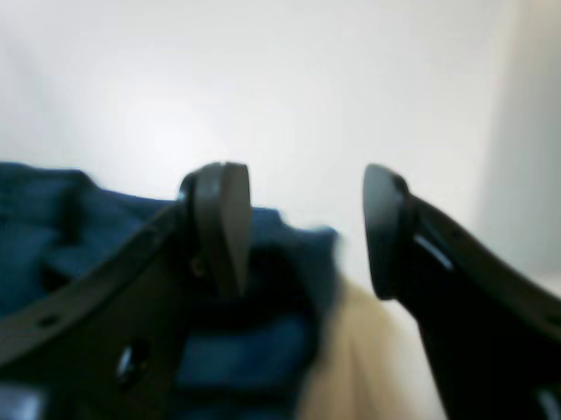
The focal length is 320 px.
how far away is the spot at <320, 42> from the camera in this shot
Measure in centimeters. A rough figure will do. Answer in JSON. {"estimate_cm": 26}
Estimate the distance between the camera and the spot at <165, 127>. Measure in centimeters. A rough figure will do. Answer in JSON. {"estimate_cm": 24}
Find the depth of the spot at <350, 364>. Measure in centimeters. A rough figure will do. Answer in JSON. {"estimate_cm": 19}
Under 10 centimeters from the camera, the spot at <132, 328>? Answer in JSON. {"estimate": true}
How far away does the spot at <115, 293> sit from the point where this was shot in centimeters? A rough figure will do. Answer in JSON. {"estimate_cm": 6}
